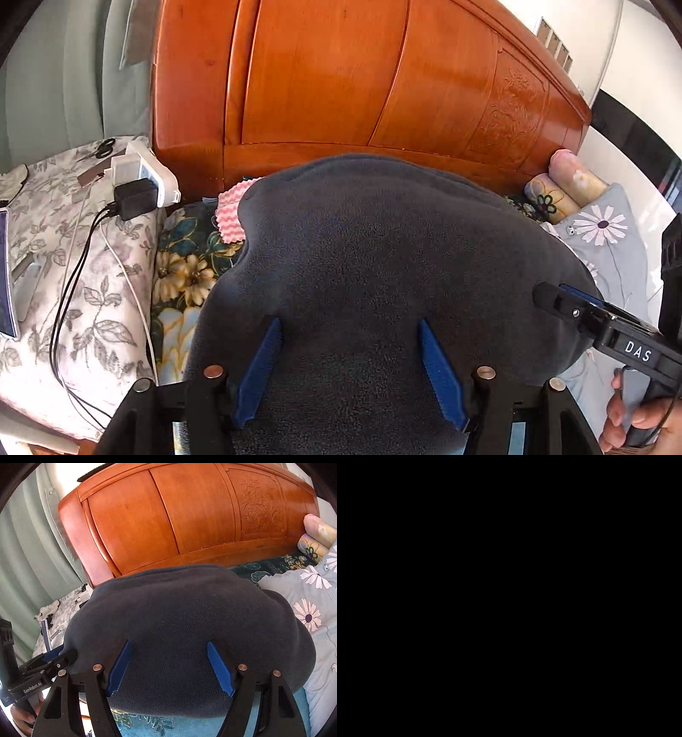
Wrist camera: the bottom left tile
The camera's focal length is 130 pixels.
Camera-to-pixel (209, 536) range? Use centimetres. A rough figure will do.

around 42 cm

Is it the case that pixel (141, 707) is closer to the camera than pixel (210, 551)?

yep

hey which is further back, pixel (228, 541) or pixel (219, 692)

pixel (228, 541)

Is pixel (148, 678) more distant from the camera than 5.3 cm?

yep

